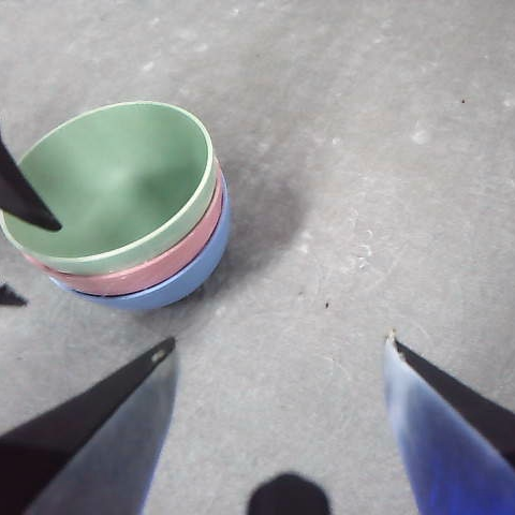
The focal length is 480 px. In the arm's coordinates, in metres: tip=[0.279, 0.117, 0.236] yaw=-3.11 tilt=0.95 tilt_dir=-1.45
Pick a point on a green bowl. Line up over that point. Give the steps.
Green bowl: pixel (123, 172)
Going straight down, the gripper lands at: (319, 478)
Error right in the picture: about -0.150 m
Error up in the picture: about 0.227 m
Picture right, in the arm's axes = (cos(yaw), sin(yaw)) = (cos(-3.11), sin(-3.11)) = (-1.000, -0.032)
Picture up, in the arm's axes = (-sin(yaw), cos(yaw)) = (0.032, -1.000)
Move = error right * picture right + error up * picture up = -0.150 * (-1.000, -0.032) + 0.227 * (0.032, -1.000) = (0.157, -0.222) m
Target = tip + move = (0.279, 0.117) + (0.157, -0.222) = (0.436, -0.105) m
Length of the move = sqrt(0.157^2 + (-0.222)^2) = 0.272 m
Lined up already (within 0.02 m)? 0.272 >= 0.02, so no
